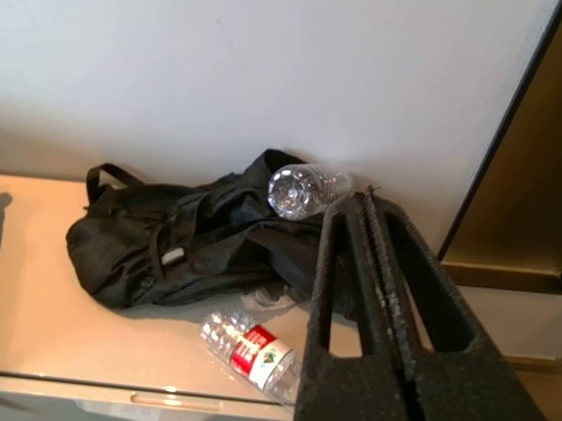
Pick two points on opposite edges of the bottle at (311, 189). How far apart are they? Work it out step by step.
Physical span ~ 6.6 cm
Edges: (311, 163), (311, 214)
Span in the image = 214 - 163 = 51 px
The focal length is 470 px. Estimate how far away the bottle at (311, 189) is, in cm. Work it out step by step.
Distance from the camera = focal length * physical span / span in the image = 470 * 6.6 / 51 = 60.8 cm
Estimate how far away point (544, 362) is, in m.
1.477
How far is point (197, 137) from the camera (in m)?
0.739
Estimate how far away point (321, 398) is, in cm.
7.5
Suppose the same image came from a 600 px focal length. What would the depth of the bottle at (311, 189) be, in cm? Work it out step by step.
Distance from the camera = focal length * physical span / span in the image = 600 * 6.6 / 51 = 77.6 cm
